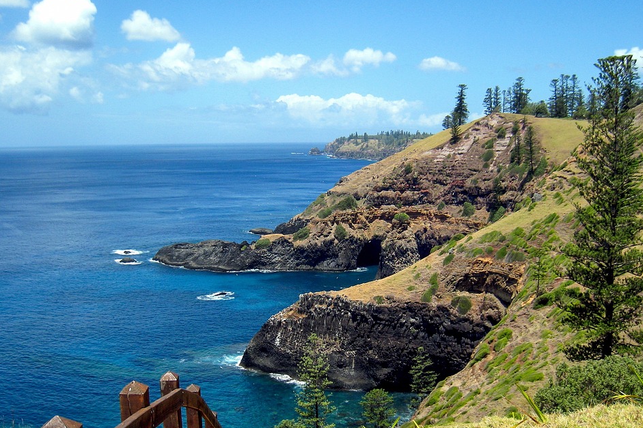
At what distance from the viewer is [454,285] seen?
59614 millimetres

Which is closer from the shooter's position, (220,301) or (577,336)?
(577,336)

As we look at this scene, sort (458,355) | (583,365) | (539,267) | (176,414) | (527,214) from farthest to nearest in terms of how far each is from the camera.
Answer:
1. (527,214)
2. (458,355)
3. (539,267)
4. (583,365)
5. (176,414)

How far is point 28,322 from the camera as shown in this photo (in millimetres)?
65965

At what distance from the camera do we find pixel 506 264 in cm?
5943

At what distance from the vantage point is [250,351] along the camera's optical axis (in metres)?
57.4

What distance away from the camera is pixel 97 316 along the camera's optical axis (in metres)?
69.4

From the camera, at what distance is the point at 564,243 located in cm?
5287

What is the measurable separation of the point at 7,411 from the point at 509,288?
47575 mm

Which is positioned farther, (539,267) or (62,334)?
(62,334)

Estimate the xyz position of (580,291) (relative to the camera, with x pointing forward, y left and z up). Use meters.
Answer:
(39.90, -18.87, -5.66)

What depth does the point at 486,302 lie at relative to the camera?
187 feet

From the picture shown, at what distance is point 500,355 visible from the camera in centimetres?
4135

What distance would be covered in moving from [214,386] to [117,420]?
974 centimetres

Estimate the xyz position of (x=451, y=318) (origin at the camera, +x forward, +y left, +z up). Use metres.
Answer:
(56.86, -13.48, -10.90)

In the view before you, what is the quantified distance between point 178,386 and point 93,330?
2473 inches

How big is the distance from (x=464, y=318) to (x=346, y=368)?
521 inches

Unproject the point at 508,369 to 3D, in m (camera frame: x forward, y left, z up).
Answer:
(37.78, -13.00, -10.84)

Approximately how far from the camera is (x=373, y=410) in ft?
139

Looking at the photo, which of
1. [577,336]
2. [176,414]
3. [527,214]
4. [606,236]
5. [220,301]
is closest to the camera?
[176,414]

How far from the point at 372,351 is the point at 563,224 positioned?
24169mm

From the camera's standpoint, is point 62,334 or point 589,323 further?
point 62,334

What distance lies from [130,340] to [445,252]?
37523 mm
